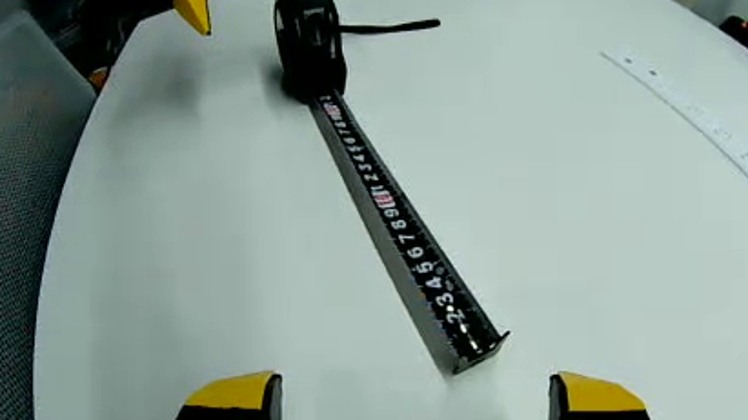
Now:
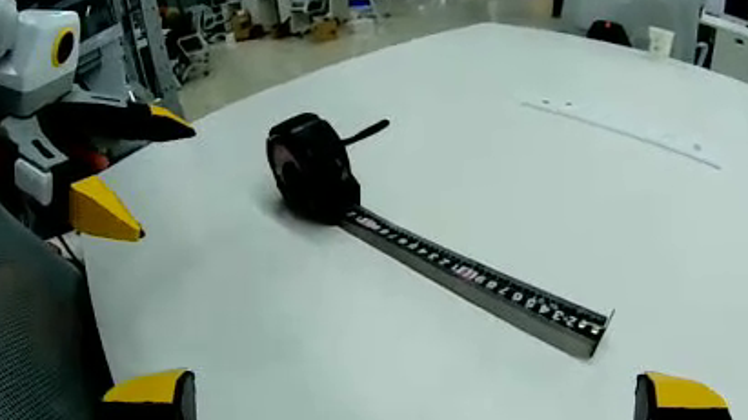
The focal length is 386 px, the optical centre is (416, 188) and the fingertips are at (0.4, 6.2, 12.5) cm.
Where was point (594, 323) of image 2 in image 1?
[480, 336]
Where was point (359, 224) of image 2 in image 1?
[324, 109]
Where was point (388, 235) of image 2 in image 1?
[341, 129]
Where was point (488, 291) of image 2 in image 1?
[389, 231]
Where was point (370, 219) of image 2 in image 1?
[338, 108]
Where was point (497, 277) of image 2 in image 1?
[412, 218]
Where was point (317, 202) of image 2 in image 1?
[293, 75]
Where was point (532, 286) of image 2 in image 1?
[441, 248]
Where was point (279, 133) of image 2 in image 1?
out of view
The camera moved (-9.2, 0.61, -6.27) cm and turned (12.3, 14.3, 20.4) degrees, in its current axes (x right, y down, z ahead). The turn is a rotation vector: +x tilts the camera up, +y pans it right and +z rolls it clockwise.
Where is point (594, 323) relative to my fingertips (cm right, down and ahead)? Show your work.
In image 1: (480, 336)
Lens distortion: too large to triangulate
Depth ≈ 20.9 cm
Right of the camera ≈ 10.9 cm
Down from the camera ≈ 8.3 cm
From the fingertips = (right, down, depth) - fingertips = (10.9, 8.3, 20.9) - (0.4, 6.2, 12.5) = (10.5, 2.1, 8.4) cm
Between the fingers? no
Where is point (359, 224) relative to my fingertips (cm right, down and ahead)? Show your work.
In image 1: (324, 109)
Lens distortion: small
Corrected for the turn = (324, 109) rotated by (-12.3, -14.3, -20.4) degrees = (207, 246)
Shift in x = 207 - 359 = -152 px
Pixels from centre = 207 - 416 = -209 px
Depth = (focal length * move right - pixels from centre * move ahead) / shift = (386 * (-9.2) - (-209) * (-6.27)) / (-152) = (-3551.2 - 1310.43) / (-152) = -4861.63 / (-152) = 32.0 cm
Right of the camera = (x - centre x) * depth / focal length = (359 - 416) * 32.0 / 386 = -4.7 cm
Down from the camera = (y - centre y) * depth / focal length = (224 - 188) * 32.0 / 386 = 3.0 cm
From the fingertips = (right, down, depth) - fingertips = (-4.7, 3.0, 32.0) - (0.4, 6.2, 12.5) = (-5.1, -3.2, 19.5) cm
Between the fingers? no
